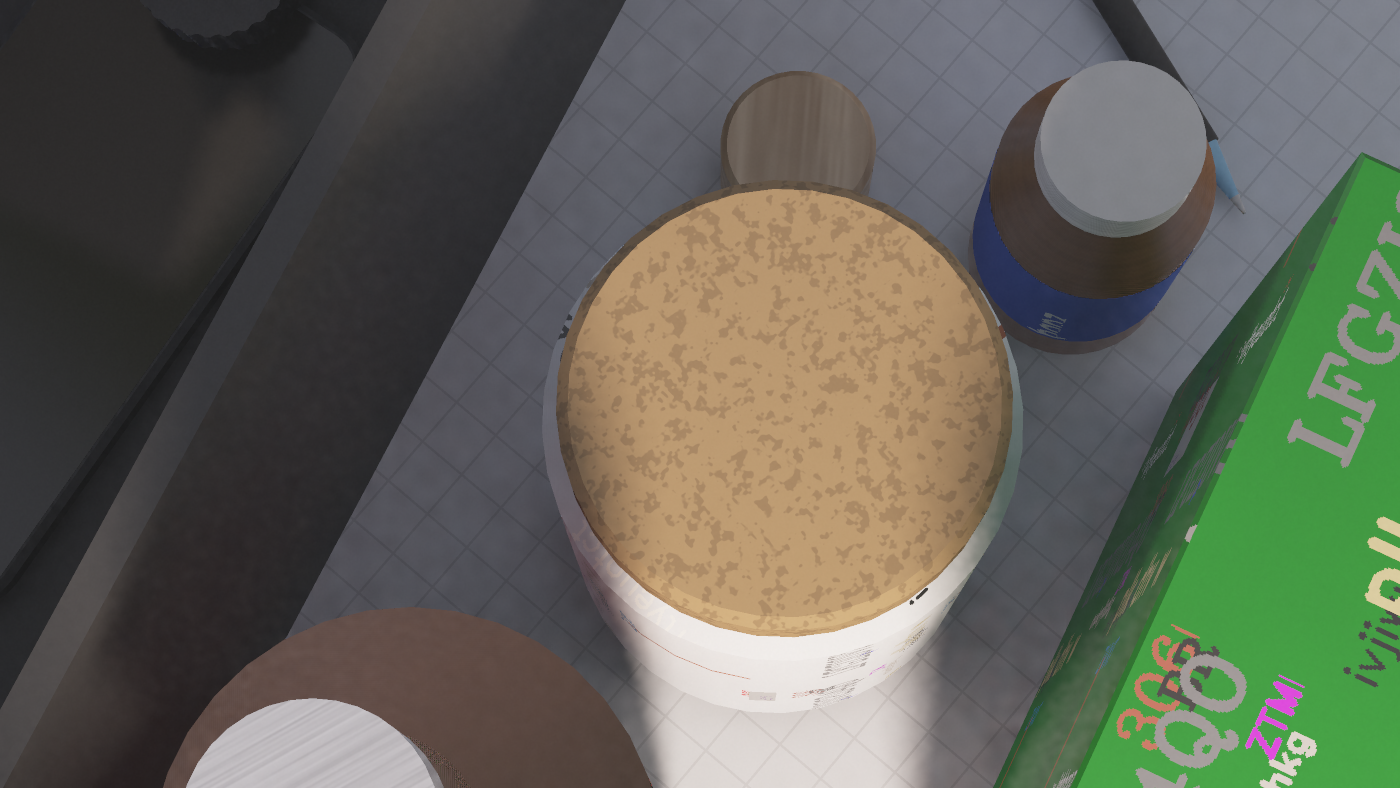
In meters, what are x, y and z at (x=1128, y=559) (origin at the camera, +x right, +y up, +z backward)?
(0.076, -0.029, -0.585)

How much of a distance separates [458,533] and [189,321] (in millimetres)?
71

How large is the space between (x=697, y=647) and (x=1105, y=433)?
153mm

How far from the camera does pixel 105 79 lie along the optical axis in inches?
27.26

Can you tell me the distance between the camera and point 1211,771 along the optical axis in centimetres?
47.2

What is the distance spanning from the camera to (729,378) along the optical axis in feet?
1.80

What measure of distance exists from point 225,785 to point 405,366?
0.29 metres

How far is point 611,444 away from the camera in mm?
547

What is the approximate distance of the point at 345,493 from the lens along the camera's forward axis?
0.67m

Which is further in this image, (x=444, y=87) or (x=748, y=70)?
(x=748, y=70)

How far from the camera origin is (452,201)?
629 mm

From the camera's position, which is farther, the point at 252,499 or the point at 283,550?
the point at 283,550

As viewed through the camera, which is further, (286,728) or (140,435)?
(140,435)

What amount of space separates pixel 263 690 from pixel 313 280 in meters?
0.09

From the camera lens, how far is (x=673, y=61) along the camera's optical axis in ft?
2.31

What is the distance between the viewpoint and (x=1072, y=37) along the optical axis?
0.70 metres

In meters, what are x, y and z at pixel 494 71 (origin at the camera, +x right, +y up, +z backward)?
(-0.038, 0.059, -0.607)
